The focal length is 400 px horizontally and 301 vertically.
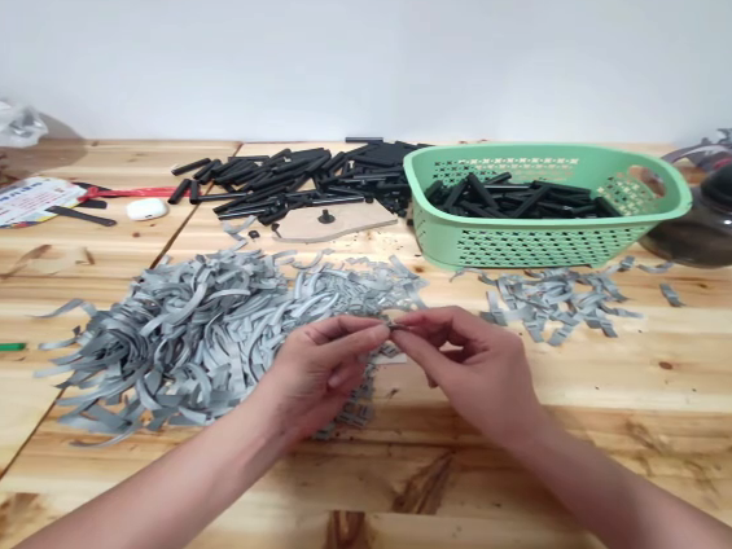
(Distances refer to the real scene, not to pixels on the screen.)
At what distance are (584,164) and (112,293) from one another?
0.60 metres

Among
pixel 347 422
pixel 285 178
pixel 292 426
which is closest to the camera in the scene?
pixel 292 426

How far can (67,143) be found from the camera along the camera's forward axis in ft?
2.44

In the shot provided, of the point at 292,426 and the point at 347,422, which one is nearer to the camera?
the point at 292,426

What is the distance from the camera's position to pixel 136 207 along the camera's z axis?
56.0cm

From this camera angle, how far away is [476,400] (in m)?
0.27

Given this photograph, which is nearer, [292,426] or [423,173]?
[292,426]

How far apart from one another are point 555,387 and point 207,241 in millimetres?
441

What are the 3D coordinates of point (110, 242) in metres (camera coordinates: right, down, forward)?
(-0.335, -0.056, 0.513)

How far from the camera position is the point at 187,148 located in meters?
0.72

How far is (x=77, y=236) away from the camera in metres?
0.53

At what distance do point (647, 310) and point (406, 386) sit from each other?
11.01 inches

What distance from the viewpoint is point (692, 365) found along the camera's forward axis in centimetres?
39.4

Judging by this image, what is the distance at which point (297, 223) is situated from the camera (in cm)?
53.2

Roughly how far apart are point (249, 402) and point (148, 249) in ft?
1.11

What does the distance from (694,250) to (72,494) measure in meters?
0.67

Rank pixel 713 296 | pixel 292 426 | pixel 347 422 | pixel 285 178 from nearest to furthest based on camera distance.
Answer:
pixel 292 426 → pixel 347 422 → pixel 713 296 → pixel 285 178

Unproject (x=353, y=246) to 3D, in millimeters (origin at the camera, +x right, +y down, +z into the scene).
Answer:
(-17, -48, 510)

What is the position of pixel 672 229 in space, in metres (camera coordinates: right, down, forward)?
(0.361, -0.072, 0.485)

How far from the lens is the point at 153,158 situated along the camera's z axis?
2.264 ft

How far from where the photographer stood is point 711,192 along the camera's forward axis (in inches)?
17.01

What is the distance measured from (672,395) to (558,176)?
0.34m
